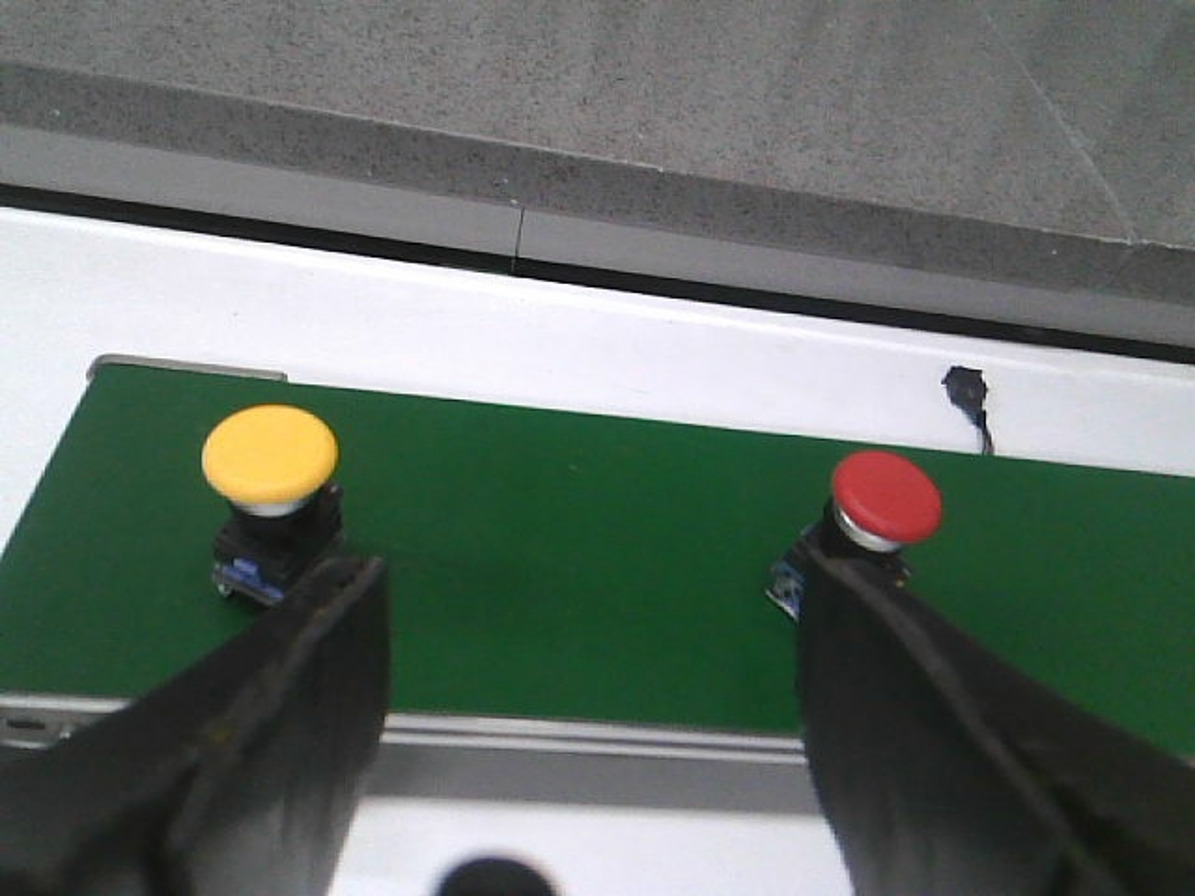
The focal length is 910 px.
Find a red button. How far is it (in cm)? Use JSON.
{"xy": [889, 499], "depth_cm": 32.1}
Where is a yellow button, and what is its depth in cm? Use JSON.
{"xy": [271, 452], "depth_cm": 29.0}
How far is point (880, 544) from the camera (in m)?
0.323
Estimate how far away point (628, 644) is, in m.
0.340
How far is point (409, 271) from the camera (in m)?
0.568
